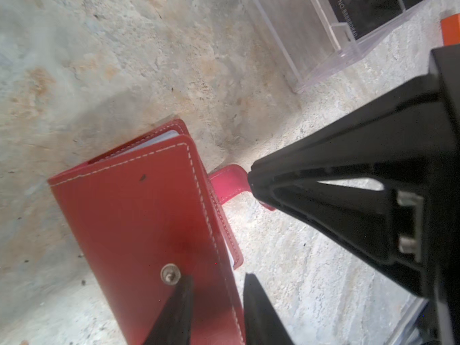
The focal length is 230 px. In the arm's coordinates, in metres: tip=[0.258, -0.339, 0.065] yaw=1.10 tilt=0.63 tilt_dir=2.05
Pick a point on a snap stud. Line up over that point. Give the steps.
Snap stud: at (169, 272)
Where the gripper would land: (215, 285)
Error right in the image ≈ -0.017 m
Error up in the image ≈ 0.005 m
Image right, in the arm's axes = (cos(yaw), sin(yaw)) = (cos(1.10), sin(1.10)) = (0.454, 0.891)
Image up, in the arm's axes = (-sin(yaw), cos(yaw)) = (-0.891, 0.454)
Move = error right · image right + error up · image up = -0.017 · (0.454, 0.891) + 0.005 · (-0.891, 0.454) = (-0.012, -0.013) m
Goal = tip + move = (0.258, -0.339) + (-0.012, -0.013) = (0.246, -0.352) m
Distance to move = √((-0.012)² + (-0.013)²) = 0.018 m
Already lined up (within 0.02 m)? 0.018 < 0.02, so yes
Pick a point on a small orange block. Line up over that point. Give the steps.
Small orange block: at (456, 28)
Where the gripper would land: (215, 285)
Error right in the image ≈ 0.333 m
Error up in the image ≈ 0.197 m
Image right, in the arm's axes = (cos(yaw), sin(yaw)) = (cos(1.10), sin(1.10)) = (0.454, 0.891)
Image up, in the arm's axes = (-sin(yaw), cos(yaw)) = (-0.891, 0.454)
Move = error right · image right + error up · image up = 0.333 · (0.454, 0.891) + 0.197 · (-0.891, 0.454) = (-0.024, 0.386) m
Goal = tip + move = (0.258, -0.339) + (-0.024, 0.386) = (0.234, 0.047) m
Distance to move = √((-0.024)² + 0.386²) = 0.387 m
Already lined up (within 0.02 m)? 0.387 ≥ 0.02, so no
